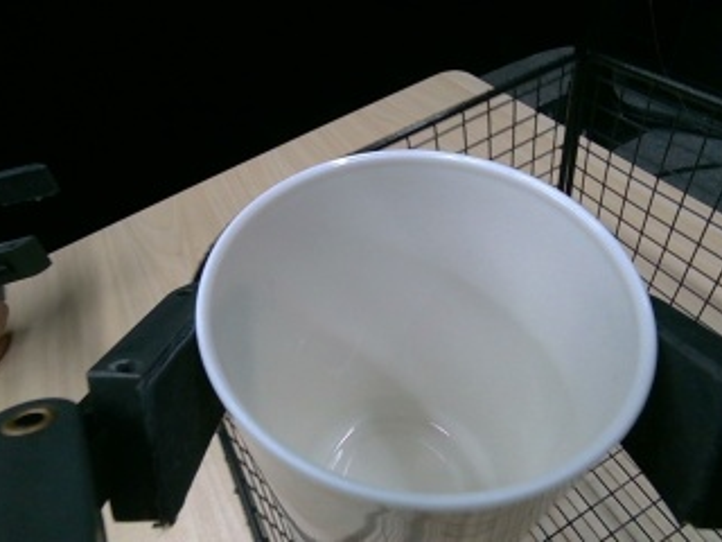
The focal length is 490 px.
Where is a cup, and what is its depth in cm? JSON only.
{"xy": [423, 339], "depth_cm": 11.7}
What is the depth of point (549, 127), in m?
0.439
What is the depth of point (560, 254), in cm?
8.2
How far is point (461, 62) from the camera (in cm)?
145.9
